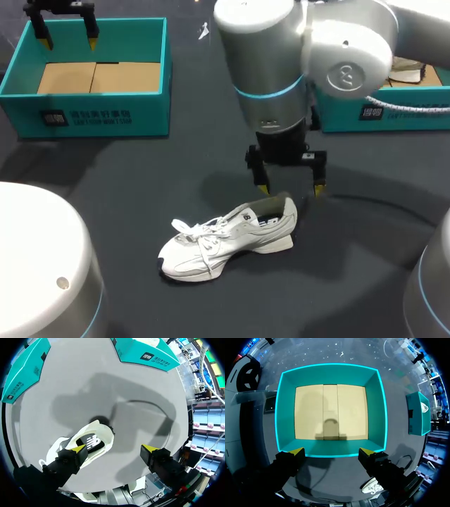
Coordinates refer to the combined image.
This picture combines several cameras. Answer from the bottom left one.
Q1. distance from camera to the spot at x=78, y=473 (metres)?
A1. 0.235

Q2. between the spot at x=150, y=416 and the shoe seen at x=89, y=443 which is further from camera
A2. spot at x=150, y=416

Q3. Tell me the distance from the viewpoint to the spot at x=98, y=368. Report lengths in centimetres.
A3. 24.4

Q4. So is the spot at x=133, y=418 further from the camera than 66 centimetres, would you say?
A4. no

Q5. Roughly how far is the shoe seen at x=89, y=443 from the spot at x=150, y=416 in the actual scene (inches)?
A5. 10.7

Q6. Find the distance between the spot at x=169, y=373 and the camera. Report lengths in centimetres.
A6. 35.4

